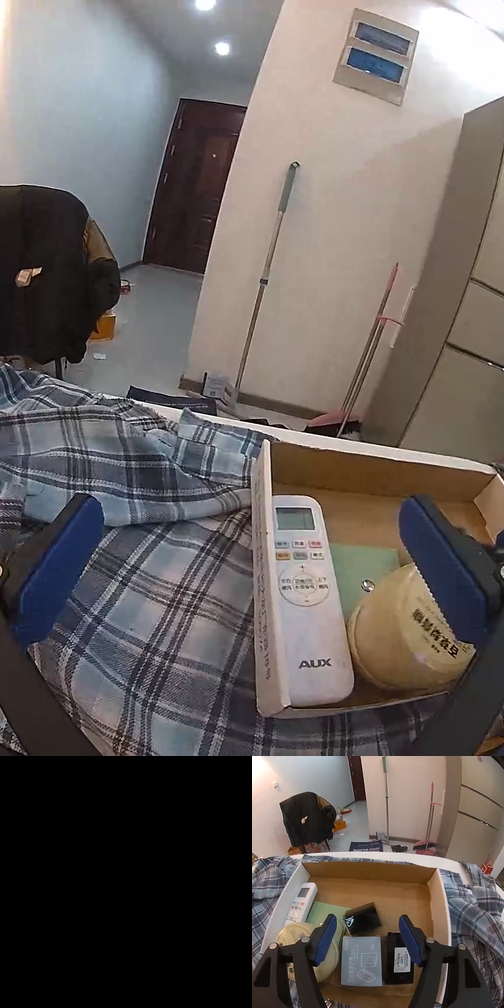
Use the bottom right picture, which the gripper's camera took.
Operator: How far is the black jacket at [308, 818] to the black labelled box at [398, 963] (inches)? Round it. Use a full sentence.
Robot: The black jacket at [308, 818] and the black labelled box at [398, 963] sit about 54 in from each other.
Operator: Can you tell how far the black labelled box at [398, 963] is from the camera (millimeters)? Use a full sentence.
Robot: The black labelled box at [398, 963] has a depth from the camera of 112 mm.
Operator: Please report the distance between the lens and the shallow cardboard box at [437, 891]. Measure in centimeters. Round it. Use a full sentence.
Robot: The shallow cardboard box at [437, 891] has a depth from the camera of 16 cm.
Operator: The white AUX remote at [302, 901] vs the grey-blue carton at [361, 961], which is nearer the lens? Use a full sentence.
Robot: In the comparison between the white AUX remote at [302, 901] and the grey-blue carton at [361, 961], the closer to the camera is the grey-blue carton.
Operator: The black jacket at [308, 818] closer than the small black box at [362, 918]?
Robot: No
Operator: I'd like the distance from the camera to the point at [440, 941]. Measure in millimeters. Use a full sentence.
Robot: From the lens, the point at [440, 941] is about 119 mm away.
